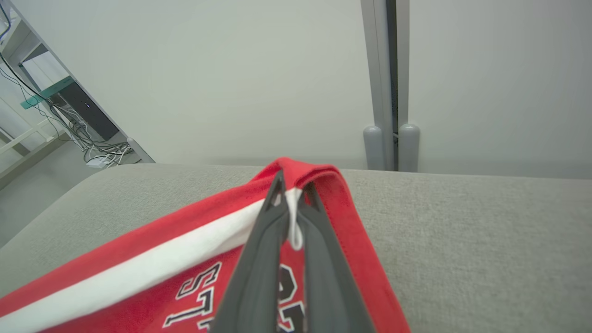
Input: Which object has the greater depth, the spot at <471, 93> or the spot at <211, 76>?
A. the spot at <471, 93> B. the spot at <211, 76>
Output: B
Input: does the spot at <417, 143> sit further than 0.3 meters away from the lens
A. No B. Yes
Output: B
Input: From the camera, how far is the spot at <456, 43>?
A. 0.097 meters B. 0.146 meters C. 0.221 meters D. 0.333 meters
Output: D
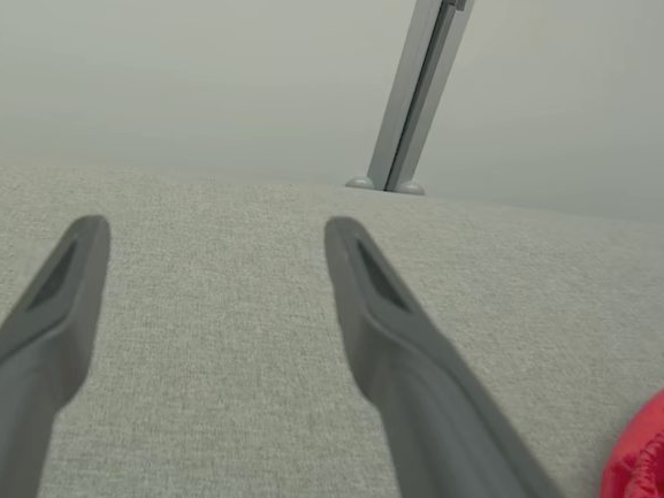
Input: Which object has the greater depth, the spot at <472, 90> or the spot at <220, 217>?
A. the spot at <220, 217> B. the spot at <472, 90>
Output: B
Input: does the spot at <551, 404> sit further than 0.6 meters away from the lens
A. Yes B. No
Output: B
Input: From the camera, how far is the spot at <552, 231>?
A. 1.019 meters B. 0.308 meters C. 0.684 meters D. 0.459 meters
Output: D
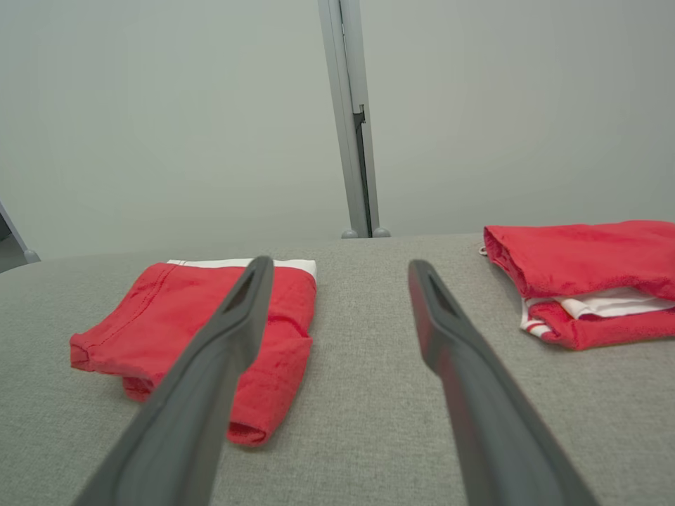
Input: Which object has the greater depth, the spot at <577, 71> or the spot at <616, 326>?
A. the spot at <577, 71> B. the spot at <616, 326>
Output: A
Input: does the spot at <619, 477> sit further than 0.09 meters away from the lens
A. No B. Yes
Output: B
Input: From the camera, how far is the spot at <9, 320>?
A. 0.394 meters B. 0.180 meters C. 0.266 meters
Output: A
